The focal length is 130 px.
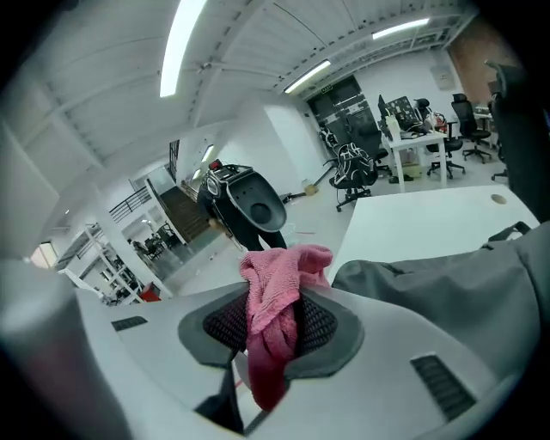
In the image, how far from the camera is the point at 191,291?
1.84 meters

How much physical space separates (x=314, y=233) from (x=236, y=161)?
3622mm

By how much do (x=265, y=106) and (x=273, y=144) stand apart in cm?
97.5

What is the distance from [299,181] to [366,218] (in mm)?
2950

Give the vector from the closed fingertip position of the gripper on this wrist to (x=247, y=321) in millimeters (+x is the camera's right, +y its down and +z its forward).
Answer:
(-12, 24, -26)

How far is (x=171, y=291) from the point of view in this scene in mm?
2054

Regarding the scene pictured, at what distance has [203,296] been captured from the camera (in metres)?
0.07

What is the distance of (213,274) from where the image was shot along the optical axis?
2.02m

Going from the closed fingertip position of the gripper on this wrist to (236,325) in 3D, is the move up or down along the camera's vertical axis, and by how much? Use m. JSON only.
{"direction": "down", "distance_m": 0.021}

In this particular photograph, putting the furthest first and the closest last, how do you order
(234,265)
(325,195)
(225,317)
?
1. (325,195)
2. (234,265)
3. (225,317)

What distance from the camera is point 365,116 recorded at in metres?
2.97

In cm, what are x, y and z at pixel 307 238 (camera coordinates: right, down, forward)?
(47.5, 27.9, 174.5)

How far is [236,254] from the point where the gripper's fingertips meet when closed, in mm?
2328

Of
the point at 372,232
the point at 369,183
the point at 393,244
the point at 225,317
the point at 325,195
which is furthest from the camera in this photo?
the point at 325,195

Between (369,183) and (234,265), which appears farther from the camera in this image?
(234,265)

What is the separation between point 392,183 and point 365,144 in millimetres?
921

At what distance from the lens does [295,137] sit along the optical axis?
3117 mm

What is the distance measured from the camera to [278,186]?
3.65 metres

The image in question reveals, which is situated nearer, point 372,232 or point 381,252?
point 381,252

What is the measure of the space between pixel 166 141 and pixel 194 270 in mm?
2839

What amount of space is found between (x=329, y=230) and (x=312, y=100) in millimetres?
4909

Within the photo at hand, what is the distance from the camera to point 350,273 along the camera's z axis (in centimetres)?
13.2

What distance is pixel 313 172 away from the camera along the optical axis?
3487 millimetres

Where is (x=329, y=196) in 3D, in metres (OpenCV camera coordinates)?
(1.167, -0.449, 2.525)

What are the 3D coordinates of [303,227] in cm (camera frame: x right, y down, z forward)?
(49.3, 14.4, 202.8)

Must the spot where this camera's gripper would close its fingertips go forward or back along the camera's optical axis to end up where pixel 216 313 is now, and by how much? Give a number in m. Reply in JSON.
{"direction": "back", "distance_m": 0.042}

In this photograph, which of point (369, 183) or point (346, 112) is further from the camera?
point (346, 112)
